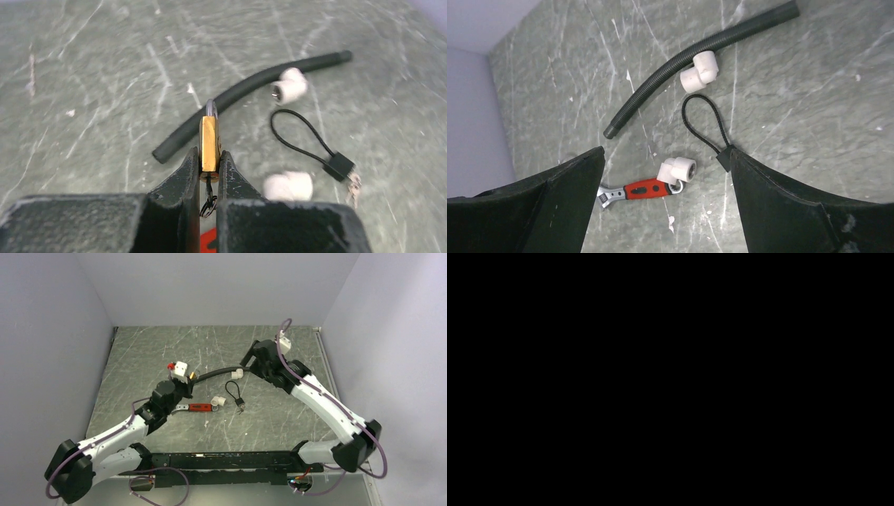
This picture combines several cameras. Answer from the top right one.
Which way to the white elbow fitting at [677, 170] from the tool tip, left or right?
Right.

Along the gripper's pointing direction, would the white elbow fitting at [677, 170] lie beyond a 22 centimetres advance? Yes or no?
No.

